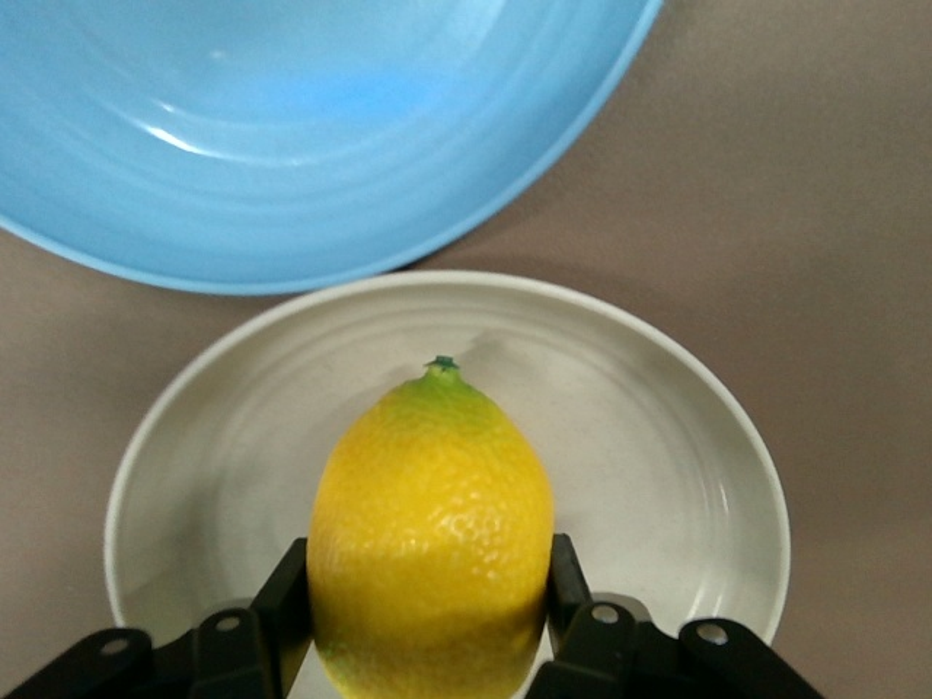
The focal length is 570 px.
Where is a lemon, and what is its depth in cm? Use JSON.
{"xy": [431, 517], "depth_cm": 11.5}
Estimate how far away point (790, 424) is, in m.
0.171
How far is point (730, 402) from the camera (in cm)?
14.6
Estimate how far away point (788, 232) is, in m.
0.153
